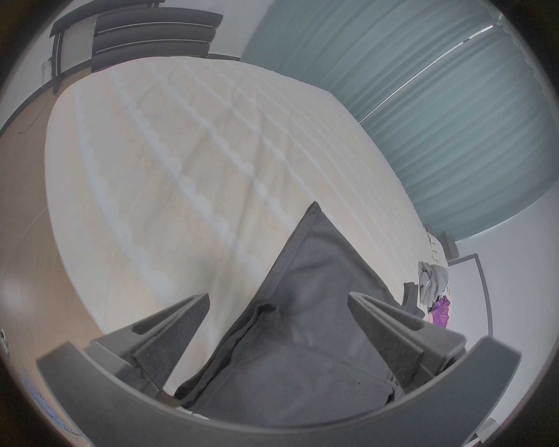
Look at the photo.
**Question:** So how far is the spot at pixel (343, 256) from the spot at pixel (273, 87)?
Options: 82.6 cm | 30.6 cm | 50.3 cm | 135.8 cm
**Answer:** 50.3 cm

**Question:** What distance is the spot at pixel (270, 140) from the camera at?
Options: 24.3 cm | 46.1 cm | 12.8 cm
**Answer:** 24.3 cm

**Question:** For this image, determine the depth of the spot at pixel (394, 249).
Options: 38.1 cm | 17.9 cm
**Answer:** 38.1 cm

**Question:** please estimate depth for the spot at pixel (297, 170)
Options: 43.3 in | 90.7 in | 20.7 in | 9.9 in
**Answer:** 9.9 in

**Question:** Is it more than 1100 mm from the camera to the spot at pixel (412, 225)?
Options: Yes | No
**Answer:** No

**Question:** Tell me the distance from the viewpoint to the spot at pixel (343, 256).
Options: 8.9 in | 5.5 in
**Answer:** 8.9 in

